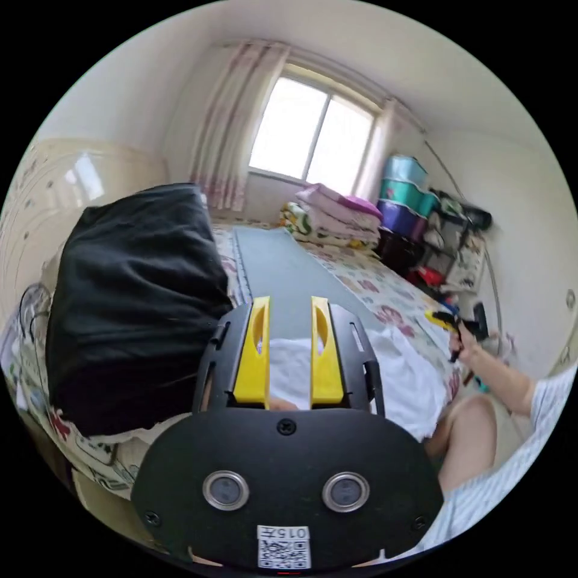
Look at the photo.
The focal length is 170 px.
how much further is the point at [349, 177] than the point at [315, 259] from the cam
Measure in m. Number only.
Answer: 1.06
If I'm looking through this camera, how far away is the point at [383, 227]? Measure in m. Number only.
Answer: 2.16
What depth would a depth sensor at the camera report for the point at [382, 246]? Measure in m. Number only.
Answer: 2.16
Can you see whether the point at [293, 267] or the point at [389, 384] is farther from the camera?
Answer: point at [293, 267]
